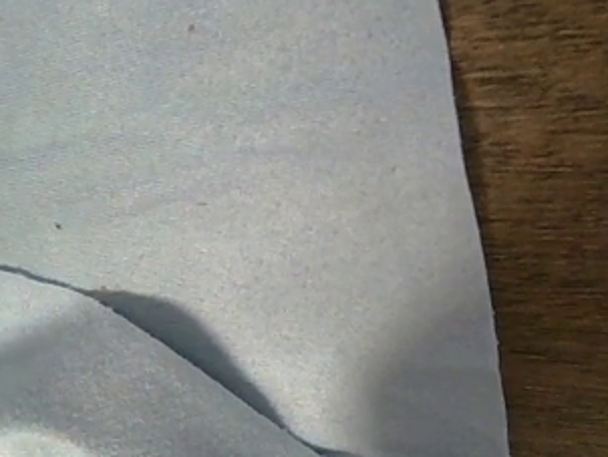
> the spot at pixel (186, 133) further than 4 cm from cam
yes
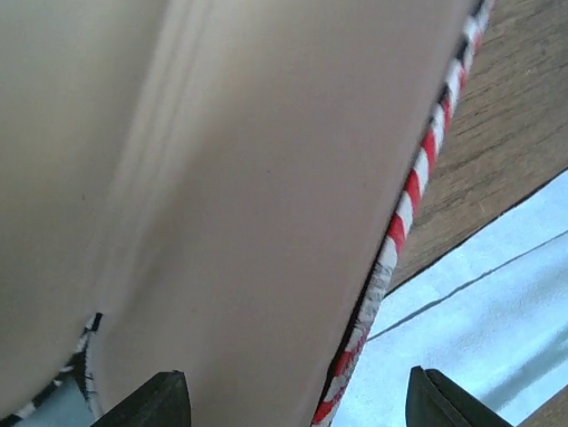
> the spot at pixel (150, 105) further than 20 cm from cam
no
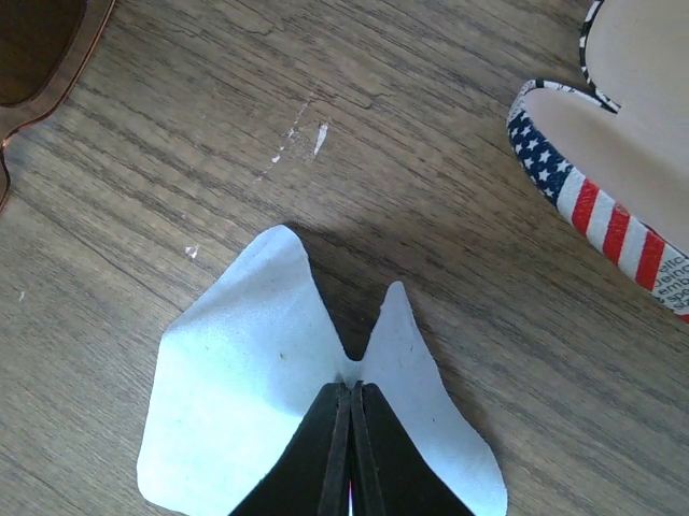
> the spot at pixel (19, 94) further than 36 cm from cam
no
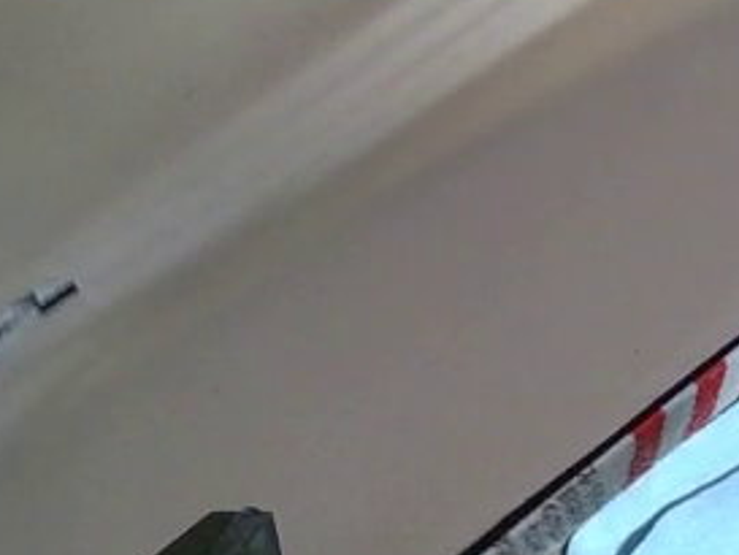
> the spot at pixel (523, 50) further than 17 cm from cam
no
